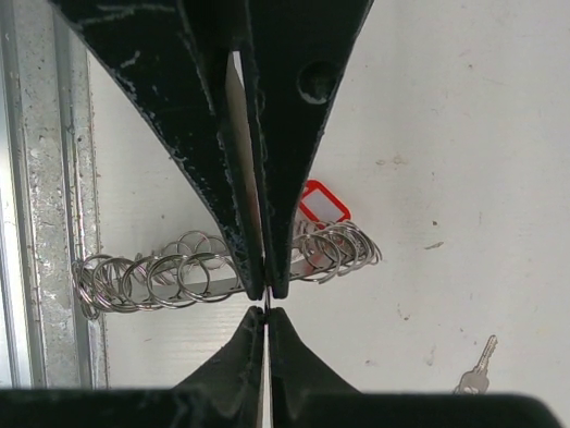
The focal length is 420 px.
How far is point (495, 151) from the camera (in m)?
0.305
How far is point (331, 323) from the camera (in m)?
0.306
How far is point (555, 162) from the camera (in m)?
0.313
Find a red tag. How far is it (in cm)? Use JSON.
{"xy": [319, 204], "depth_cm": 29.0}
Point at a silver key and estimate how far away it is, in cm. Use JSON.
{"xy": [473, 381], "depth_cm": 33.1}
